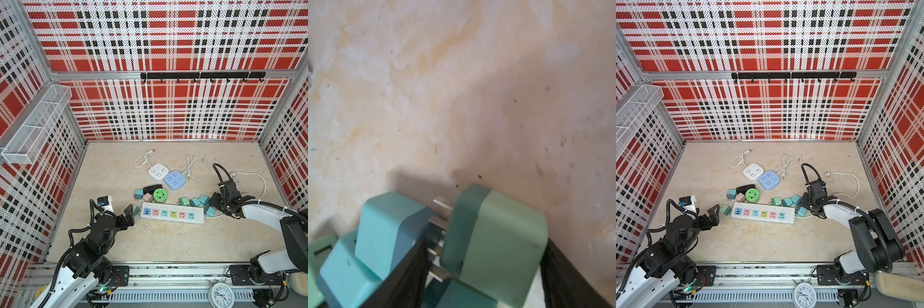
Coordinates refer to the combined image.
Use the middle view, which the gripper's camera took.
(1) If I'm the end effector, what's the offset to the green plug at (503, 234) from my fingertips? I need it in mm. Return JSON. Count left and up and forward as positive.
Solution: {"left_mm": -11, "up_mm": 20, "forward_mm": -8}
